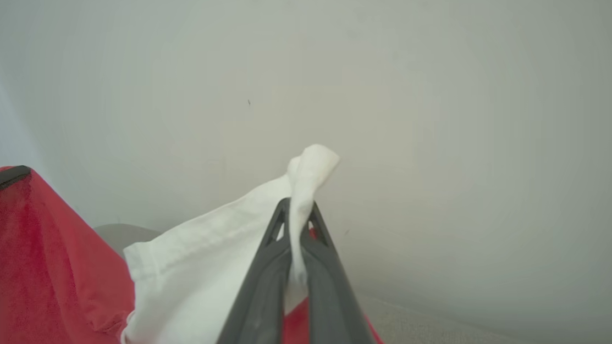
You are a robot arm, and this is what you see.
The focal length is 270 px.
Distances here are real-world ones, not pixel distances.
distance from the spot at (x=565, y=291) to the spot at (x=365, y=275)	31.2 cm.
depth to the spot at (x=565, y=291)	37.4 cm.
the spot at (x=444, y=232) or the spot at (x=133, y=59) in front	The spot at (x=444, y=232).
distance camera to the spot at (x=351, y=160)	44.8 cm.
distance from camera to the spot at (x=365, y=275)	52.0 cm.
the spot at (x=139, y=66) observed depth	57.5 cm.
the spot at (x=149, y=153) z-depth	66.5 cm.
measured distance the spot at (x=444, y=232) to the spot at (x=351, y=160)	19.2 cm.
